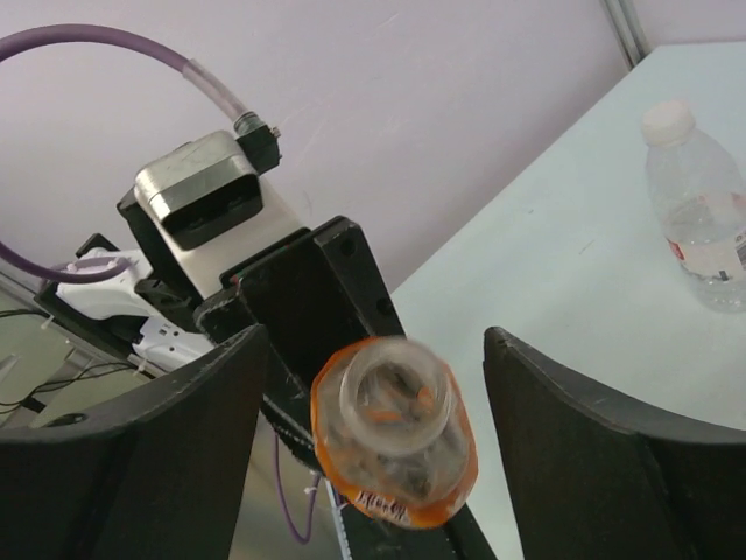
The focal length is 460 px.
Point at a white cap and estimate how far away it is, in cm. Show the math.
Pixel: (669, 123)
Edge pixels: (663, 103), (673, 144)
Apparent size = √((673 - 663)² + (144 - 103)²) = 42 px
Actual size ≈ 3.0 cm
Distance from the camera = focal length × actual size / apparent size = 460 × 3.0 / 42 = 32.9 cm
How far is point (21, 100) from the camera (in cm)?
60.0
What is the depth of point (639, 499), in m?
0.060
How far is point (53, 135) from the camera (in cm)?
62.8
